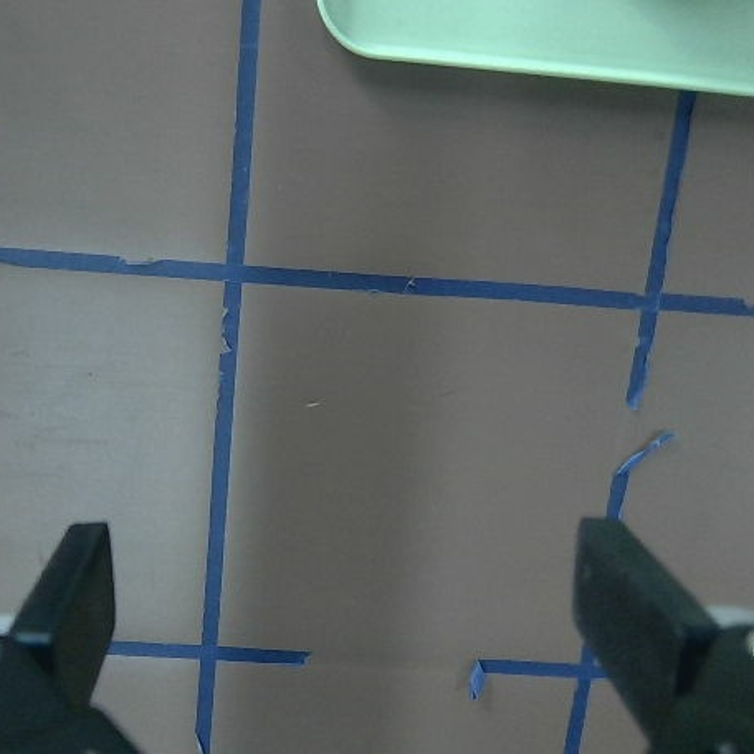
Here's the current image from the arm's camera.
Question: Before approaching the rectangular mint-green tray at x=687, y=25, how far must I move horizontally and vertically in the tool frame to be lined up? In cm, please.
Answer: Move 19.4 cm to the right and 15.7 cm up.

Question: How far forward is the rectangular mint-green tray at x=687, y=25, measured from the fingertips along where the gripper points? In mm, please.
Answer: 291 mm.

